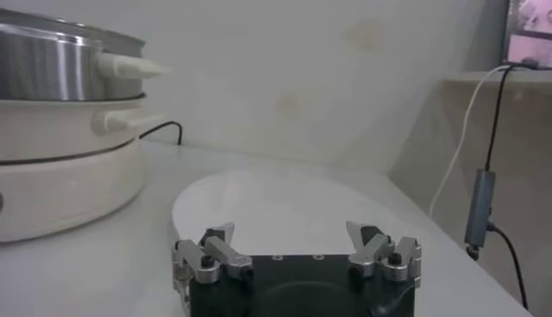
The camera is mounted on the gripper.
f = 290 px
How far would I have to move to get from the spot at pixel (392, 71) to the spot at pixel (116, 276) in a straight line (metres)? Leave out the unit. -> 0.666
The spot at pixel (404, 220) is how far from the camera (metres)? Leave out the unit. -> 0.469
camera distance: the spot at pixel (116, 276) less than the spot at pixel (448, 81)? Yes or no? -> yes
